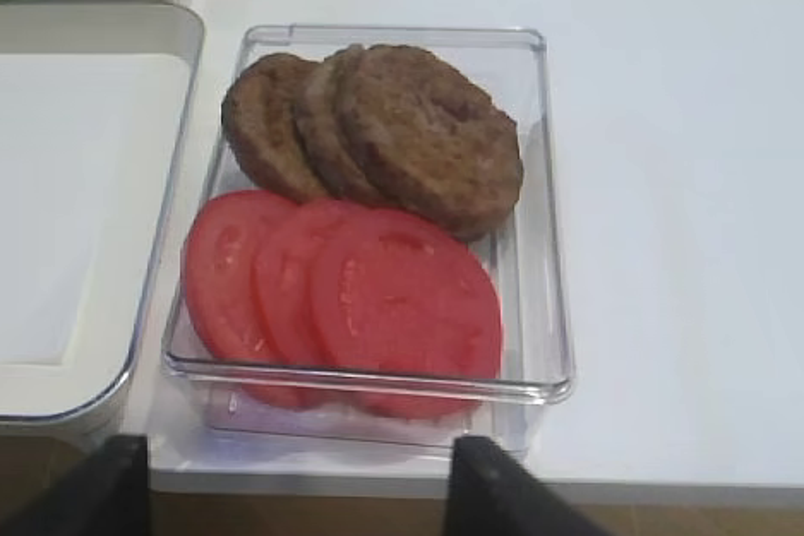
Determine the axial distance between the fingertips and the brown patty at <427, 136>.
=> Still 9.4 in.
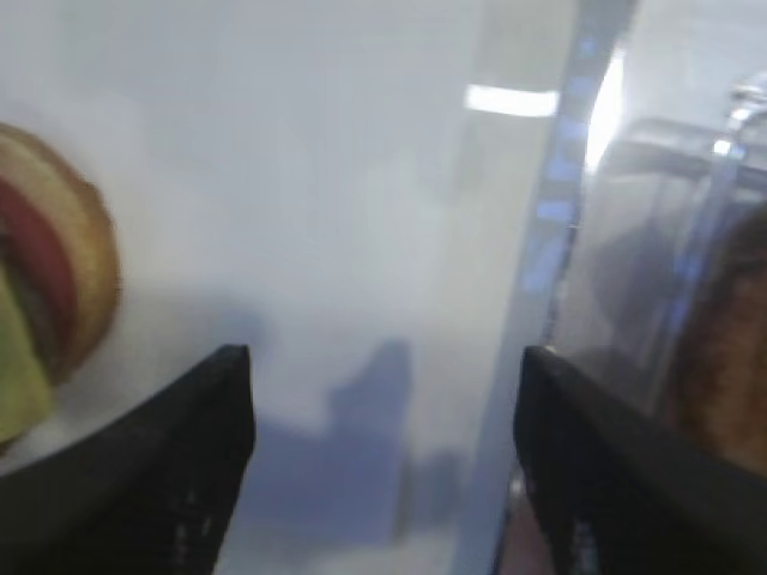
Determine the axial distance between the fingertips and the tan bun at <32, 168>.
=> Still 2.9 in.
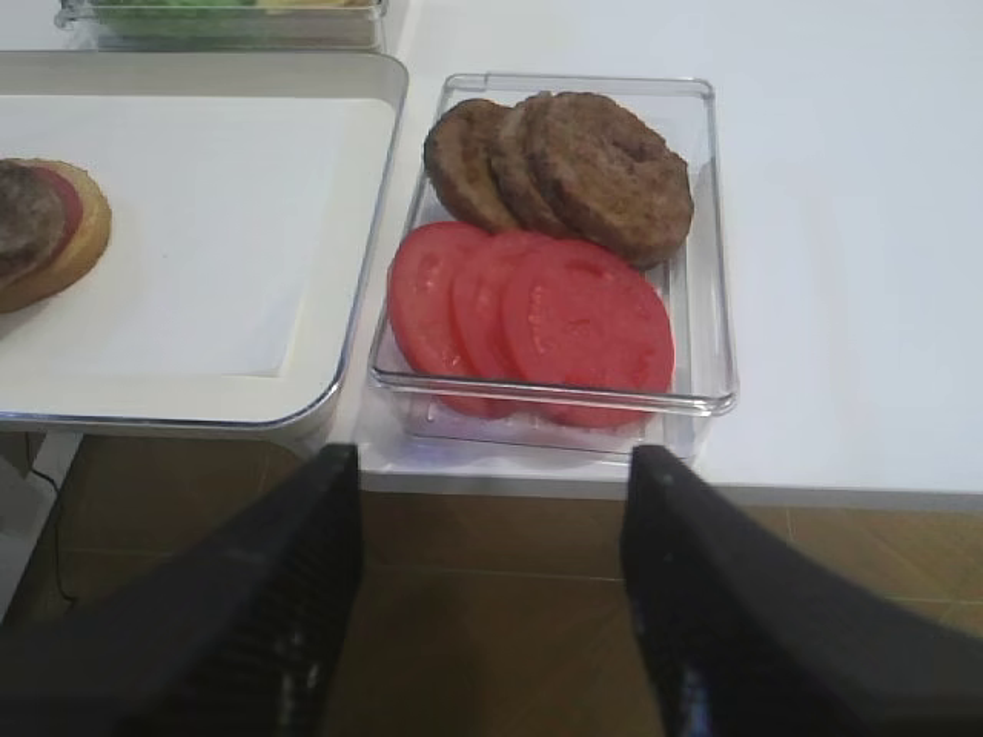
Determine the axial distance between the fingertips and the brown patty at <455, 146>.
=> Still 9.5 in.
